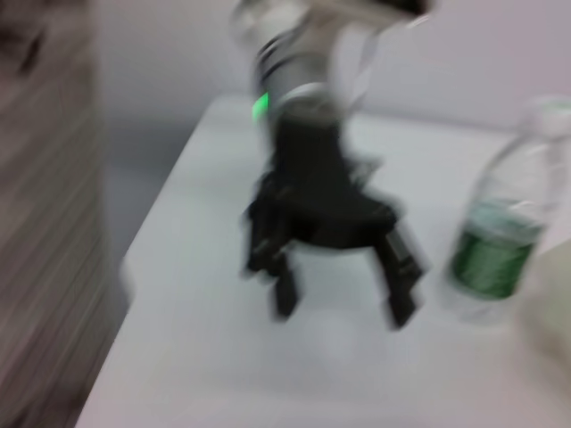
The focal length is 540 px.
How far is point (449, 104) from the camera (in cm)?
79.5
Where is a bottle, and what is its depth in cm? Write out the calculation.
Position in the image: (518, 195)
Endpoints: (476, 191), (548, 223)
Size in the image = √((548 − 476)² + (223 − 191)²) = 79 px
True size ≈ 5.7 cm
Depth = focal length × true size / size in the image = 540 × 5.7 / 79 = 39.0 cm
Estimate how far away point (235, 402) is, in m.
0.35
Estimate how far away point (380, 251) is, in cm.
32.1
